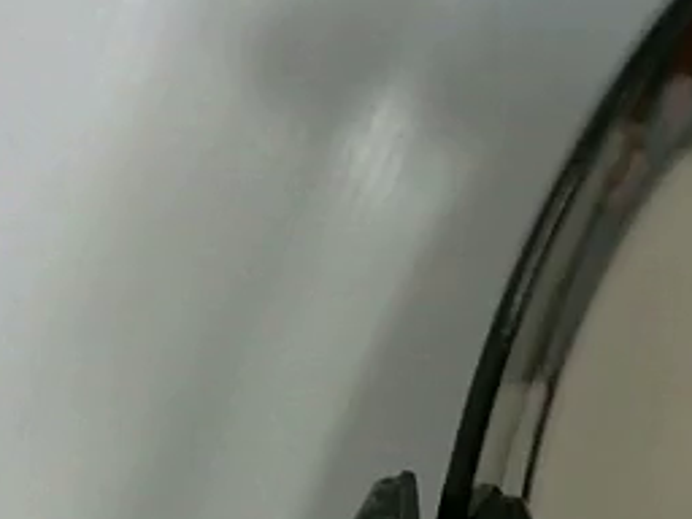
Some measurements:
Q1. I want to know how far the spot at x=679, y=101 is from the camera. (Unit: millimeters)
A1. 165 millimeters.

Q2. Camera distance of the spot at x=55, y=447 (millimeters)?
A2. 312 millimeters.

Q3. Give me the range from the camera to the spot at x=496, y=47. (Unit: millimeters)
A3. 314 millimeters.

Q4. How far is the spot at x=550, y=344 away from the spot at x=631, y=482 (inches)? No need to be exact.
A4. 2 inches.

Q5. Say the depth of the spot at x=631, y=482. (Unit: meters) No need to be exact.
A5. 0.18 meters.

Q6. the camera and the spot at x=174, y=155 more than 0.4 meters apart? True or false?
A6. False.

